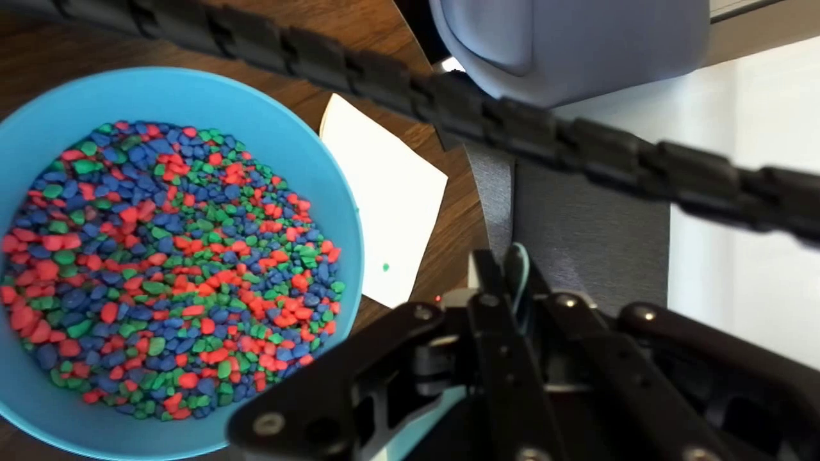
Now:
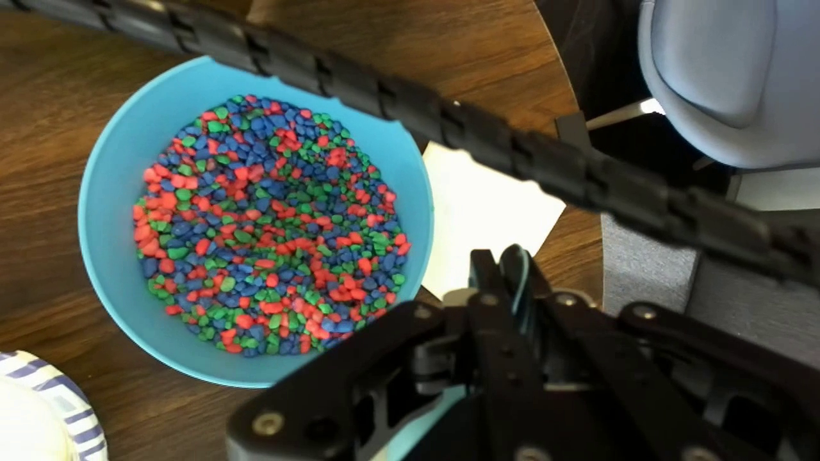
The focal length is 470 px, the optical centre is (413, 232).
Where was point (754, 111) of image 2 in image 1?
[530, 59]
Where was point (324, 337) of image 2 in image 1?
[281, 367]
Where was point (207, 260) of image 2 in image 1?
[122, 326]
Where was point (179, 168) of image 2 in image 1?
[50, 226]
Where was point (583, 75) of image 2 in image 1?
hidden
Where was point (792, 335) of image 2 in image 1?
[592, 239]
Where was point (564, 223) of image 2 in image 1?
[449, 193]
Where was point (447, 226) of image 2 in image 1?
hidden
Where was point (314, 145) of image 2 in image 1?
[205, 165]
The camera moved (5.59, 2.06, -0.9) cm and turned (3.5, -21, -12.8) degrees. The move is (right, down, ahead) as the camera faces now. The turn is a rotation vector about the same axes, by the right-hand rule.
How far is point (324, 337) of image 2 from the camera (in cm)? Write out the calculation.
Match in image 1: (281, 367)
Lens distortion: small
Without the rotation = (281, 367) rotated by (-3.5, 21, 12.8) degrees = (426, 379)
Shift in x = 426 − 324 = 102 px
Pixels from centre = 426 − 413 = 13 px
Depth = (focal length × move right − pixels from centre × move ahead) / shift = (470 × 5.59 − 13 × (-0.9)) / 102 = (2627.3 − (-11.7)) / 102 = 2639 / 102 = 25.9 cm
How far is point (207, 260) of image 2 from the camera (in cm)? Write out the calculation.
Match in image 1: (122, 326)
Lens distortion: small
Without the rotation = (122, 326) rotated by (-3.5, 21, 12.8) degrees = (307, 300)
Shift in x = 307 − 207 = 100 px
Pixels from centre = 307 − 413 = -106 px
Depth = (focal length × move right − pixels from centre × move ahead) / shift = (470 × 5.59 − (-106) × (-0.9)) / 100 = (2627.3 − 95.4) / 100 = 2531.9 / 100 = 25.3 cm
